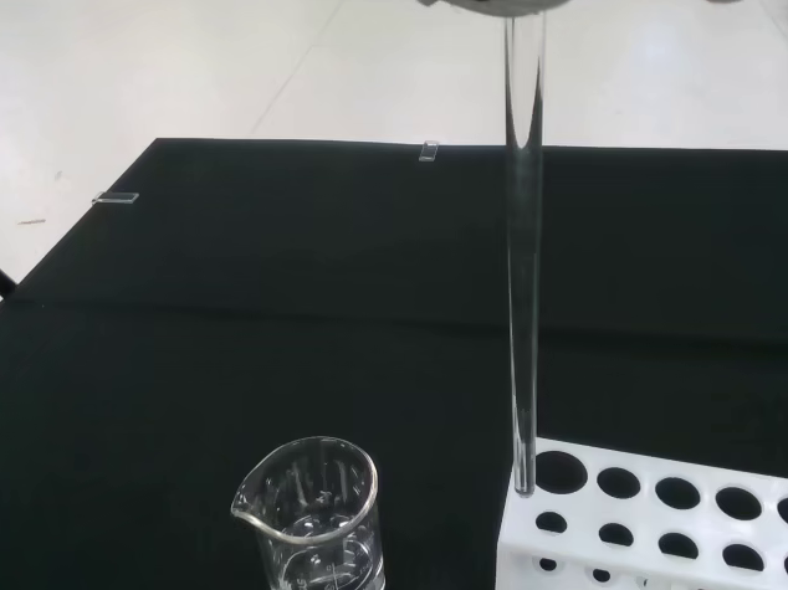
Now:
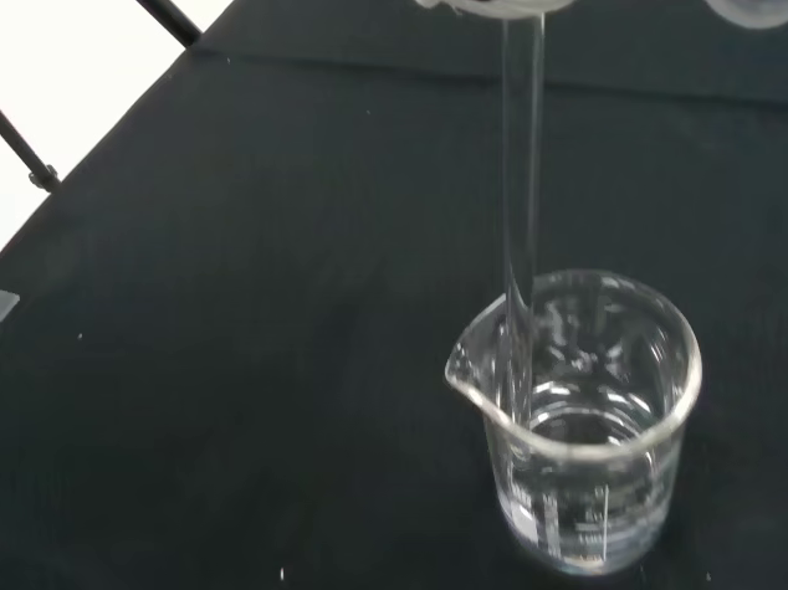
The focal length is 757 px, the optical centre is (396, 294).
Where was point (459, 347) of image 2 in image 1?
[238, 493]
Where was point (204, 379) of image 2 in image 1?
[41, 560]
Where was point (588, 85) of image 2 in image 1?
[325, 314]
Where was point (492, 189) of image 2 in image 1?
[262, 391]
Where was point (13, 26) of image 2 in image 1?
out of view
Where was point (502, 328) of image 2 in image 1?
[268, 479]
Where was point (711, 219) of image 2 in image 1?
[406, 399]
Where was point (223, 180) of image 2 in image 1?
[44, 403]
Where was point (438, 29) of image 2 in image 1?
[215, 277]
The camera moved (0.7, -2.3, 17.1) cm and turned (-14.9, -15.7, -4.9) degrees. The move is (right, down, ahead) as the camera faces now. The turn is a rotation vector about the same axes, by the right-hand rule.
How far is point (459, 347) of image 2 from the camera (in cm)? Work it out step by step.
Match in image 1: (238, 493)
Lens distortion: small
Without the rotation = (238, 493) rotated by (14.9, 15.7, 4.9) degrees = (443, 284)
Parallax in y = 284 - 347 = -63 px
Pixels from centre = 284 - 294 = -10 px
Depth = (focal length * move down - pixels from centre * move ahead) / parallax = (757 * (-2.3) - (-10) * 17.1) / (-63) = (-1741.1 - (-171)) / (-63) = -1570.1 / (-63) = 24.9 cm
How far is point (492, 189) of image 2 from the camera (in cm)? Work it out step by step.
Match in image 1: (262, 391)
Lens distortion: small
Without the rotation = (262, 391) rotated by (14.9, 15.7, 4.9) degrees = (473, 189)
Parallax in x = 473 - 492 = -19 px
Pixels from centre = 473 - 396 = 77 px
Depth = (focal length * move right - pixels from centre * move ahead) / parallax = (757 * 0.7 - 77 * 17.1) / (-19) = (529.9 - 1316.7) / (-19) = -786.8 / (-19) = 41.4 cm
